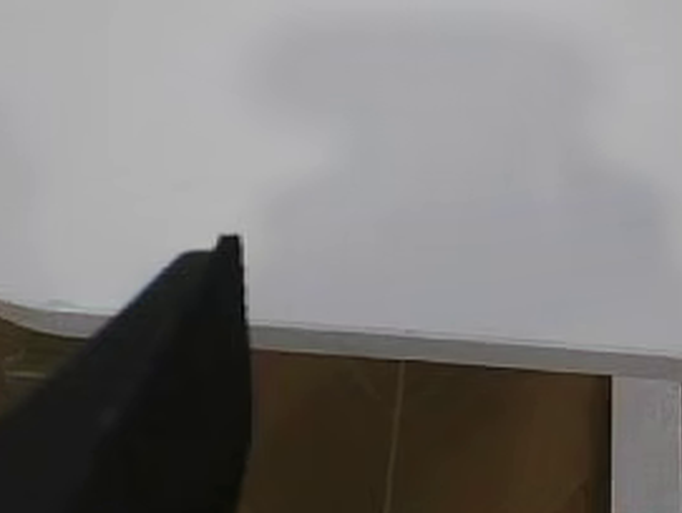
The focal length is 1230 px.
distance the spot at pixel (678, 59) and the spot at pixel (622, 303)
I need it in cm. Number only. 8.4
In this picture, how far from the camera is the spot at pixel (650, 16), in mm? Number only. 374
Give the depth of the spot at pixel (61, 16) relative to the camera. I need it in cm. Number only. 38.0
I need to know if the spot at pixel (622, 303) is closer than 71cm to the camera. yes
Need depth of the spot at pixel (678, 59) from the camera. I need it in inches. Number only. 14.4
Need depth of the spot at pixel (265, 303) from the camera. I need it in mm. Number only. 339
